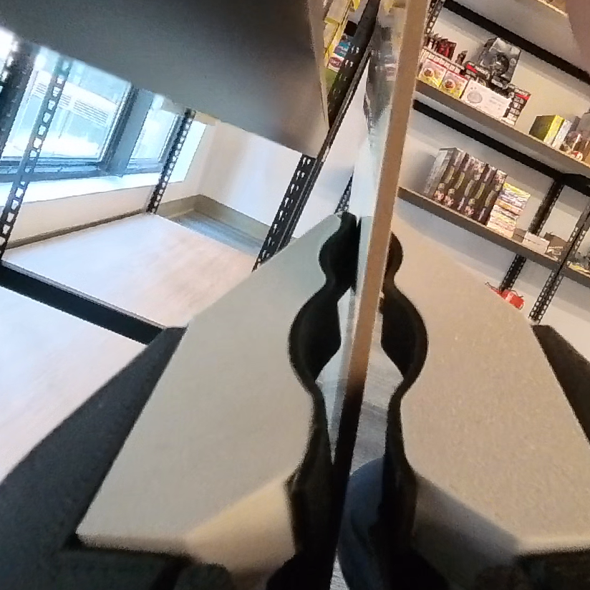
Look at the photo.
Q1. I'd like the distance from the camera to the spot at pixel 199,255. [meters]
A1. Roughly 2.197 meters from the viewpoint.

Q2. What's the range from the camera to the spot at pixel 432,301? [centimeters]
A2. It's 9.9 centimeters away.

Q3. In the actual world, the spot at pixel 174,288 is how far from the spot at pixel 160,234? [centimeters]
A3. Just about 60.9 centimeters.

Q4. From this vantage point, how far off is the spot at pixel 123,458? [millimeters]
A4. 78 millimeters or so.

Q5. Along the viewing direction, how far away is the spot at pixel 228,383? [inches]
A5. The spot at pixel 228,383 sits about 3.4 inches away.

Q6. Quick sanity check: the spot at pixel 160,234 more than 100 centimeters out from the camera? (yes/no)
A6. yes

